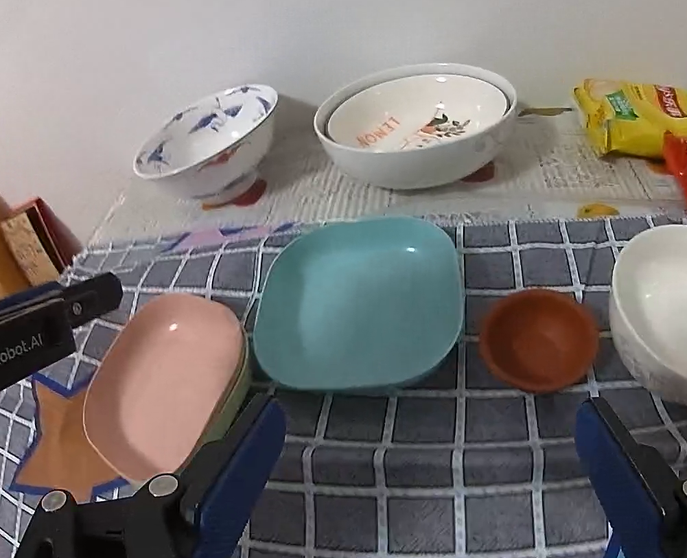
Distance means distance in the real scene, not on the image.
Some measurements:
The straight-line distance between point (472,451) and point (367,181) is 0.26 m.
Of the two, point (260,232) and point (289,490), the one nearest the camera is point (289,490).
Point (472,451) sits 0.20 m from the camera.
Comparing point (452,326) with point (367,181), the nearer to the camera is point (452,326).
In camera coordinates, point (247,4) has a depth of 0.42 m.
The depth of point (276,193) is 0.45 m.
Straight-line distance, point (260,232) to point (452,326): 0.20 m.
